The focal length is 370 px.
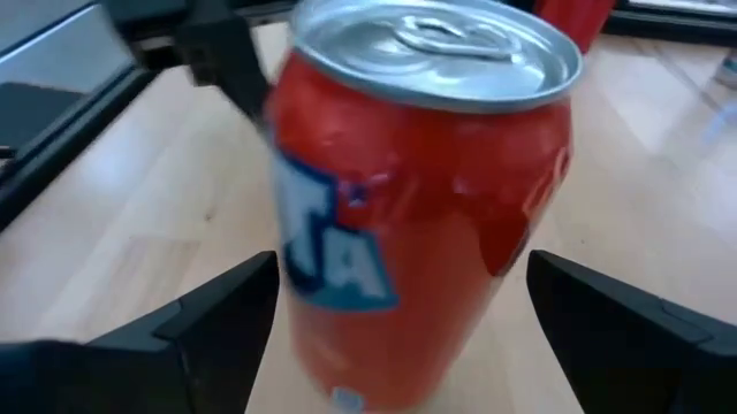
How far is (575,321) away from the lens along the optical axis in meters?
0.09

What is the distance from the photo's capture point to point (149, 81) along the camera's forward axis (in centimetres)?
29.2

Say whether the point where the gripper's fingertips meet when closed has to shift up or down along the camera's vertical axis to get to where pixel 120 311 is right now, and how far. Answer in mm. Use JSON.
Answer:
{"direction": "down", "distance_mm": 25}

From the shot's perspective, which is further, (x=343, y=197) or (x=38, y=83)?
(x=38, y=83)

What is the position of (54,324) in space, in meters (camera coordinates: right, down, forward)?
(-0.127, 0.048, 0.150)

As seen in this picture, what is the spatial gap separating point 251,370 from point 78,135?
0.23 m

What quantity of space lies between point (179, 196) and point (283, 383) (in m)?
0.12

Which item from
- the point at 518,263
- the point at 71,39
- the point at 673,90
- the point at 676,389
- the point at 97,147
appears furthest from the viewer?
the point at 71,39

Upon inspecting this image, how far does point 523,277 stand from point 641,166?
0.15 metres

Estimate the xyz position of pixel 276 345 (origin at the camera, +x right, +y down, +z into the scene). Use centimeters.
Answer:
(-3.7, 5.6, 15.2)

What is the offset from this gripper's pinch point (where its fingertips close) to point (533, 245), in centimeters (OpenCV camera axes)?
(7.8, 0.2, 9.1)

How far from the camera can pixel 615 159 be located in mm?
262

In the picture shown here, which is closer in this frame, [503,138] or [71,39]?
[503,138]

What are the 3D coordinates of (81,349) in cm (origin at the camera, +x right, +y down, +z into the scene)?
(-3.2, 1.6, 4.1)

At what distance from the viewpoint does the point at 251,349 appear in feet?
0.28

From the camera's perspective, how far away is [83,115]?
245 mm

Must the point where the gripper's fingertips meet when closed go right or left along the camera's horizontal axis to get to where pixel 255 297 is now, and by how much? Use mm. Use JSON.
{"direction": "left", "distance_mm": 36}

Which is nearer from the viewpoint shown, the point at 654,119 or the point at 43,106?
the point at 654,119

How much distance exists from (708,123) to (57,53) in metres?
2.59

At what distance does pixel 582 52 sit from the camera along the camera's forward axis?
14.67 inches

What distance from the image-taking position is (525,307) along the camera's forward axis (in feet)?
0.57

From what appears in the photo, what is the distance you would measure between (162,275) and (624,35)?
540 millimetres

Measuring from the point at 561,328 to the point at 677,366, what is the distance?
0.099 feet

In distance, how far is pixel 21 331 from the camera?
0.484 feet

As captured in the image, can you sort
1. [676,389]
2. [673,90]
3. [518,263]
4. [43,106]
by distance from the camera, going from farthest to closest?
1. [43,106]
2. [673,90]
3. [518,263]
4. [676,389]

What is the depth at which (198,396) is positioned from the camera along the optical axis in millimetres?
64

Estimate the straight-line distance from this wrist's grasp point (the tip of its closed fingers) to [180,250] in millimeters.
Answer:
124
